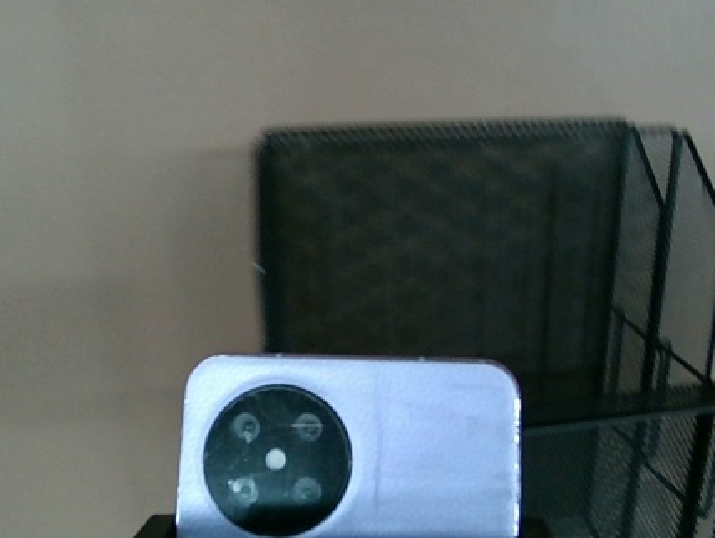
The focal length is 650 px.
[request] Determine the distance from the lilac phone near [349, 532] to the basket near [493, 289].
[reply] around 333 mm
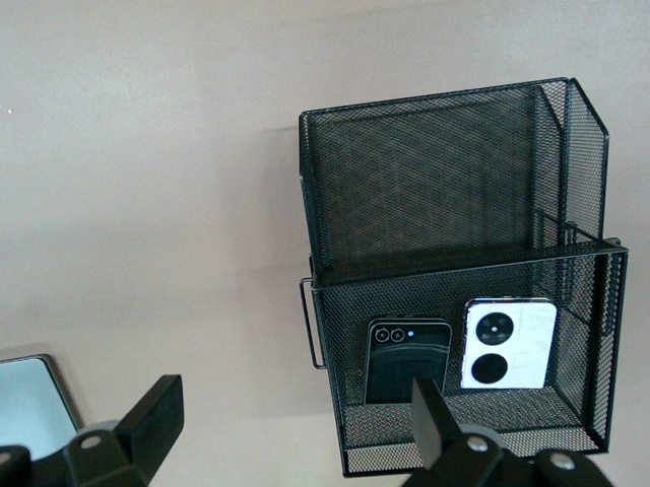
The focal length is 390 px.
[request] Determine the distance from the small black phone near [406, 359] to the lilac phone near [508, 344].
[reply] around 89 mm
